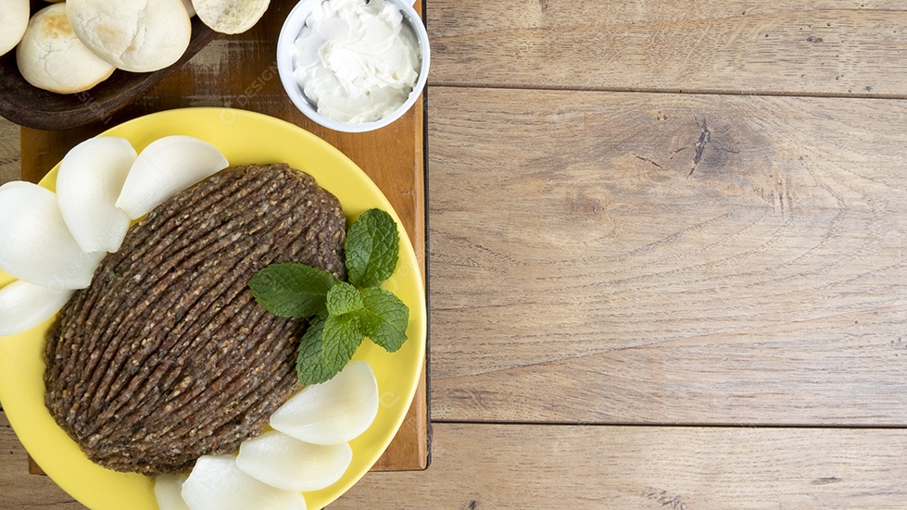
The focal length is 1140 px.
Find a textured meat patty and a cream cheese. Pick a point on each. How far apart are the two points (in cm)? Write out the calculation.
Textured meat patty: at (188, 323), depth: about 63.4 cm
Cream cheese: at (357, 58), depth: about 66.3 cm
Difference in the image plane: about 17.5 cm
Depth difference = 66.3 - 63.4 = 2.9 cm
Total distance = sqrt(difference in the image plane^2 + depth difference^2) = sqrt(17.5^2 + 2.9^2) = 17.7 cm
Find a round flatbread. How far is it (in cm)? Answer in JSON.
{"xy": [128, 18], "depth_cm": 59.8}
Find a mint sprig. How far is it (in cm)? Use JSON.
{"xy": [340, 299], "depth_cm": 62.9}
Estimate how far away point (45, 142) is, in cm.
68.7
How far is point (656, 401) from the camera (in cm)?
79.3
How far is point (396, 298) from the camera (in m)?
0.651
